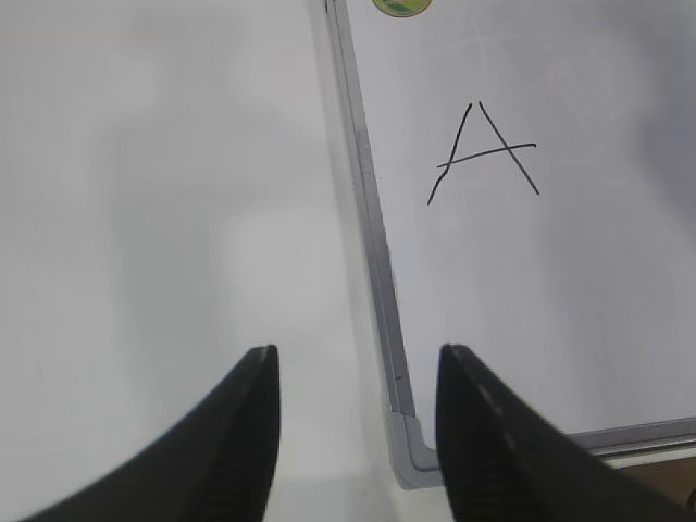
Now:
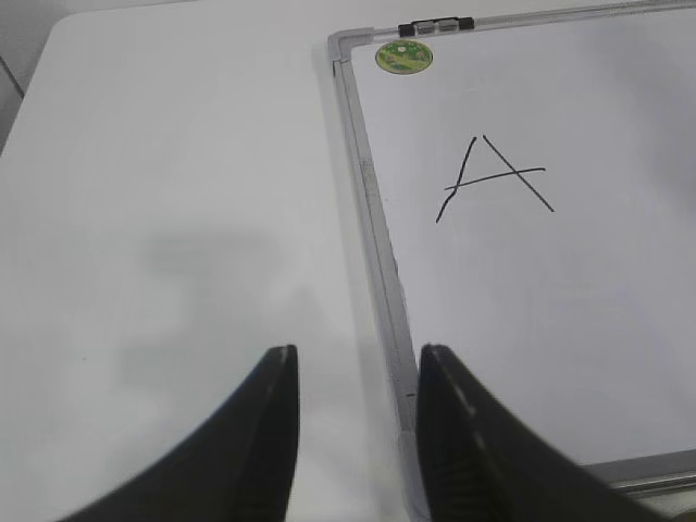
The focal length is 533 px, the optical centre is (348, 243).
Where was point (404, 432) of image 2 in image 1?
[391, 410]
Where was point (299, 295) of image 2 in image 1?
[299, 279]
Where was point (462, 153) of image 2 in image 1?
[457, 124]
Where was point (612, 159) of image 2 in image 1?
[603, 133]
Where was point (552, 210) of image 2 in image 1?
[538, 193]
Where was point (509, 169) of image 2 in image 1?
[501, 144]
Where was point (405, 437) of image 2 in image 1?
[392, 414]
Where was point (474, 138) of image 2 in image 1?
[470, 105]
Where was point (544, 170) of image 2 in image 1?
[535, 145]
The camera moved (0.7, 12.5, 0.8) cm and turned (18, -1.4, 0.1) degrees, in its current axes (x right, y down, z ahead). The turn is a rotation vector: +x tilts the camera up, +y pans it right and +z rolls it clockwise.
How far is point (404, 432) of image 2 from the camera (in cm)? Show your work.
Match in image 1: (391, 410)
Lens distortion: small
Without the rotation = (391, 410) rotated by (-18, 1.4, -0.1) degrees = (413, 622)
Parallax in y = 622 − 432 = 190 px
Pixels from centre = 622 − 243 = 379 px
Depth = (focal length × move down − pixels from centre × move ahead) ÷ parallax = (533 × 12.5 − 379 × 0.8) ÷ 190 = (6662.5 − 303.2) ÷ 190 = 6359.3 ÷ 190 = 33.5 cm
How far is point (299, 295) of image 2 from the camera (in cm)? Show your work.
Match in image 1: (299, 279)
Lens distortion: small
Without the rotation = (299, 279) rotated by (-18, 1.4, -0.1) degrees = (309, 457)
Parallax in y = 457 − 295 = 162 px
Pixels from centre = 457 − 243 = 214 px
Depth = (focal length × move down − pixels from centre × move ahead) ÷ parallax = (533 × 12.5 − 214 × 0.8) ÷ 162 = (6662.5 − 171.2) ÷ 162 = 6491.3 ÷ 162 = 40.1 cm
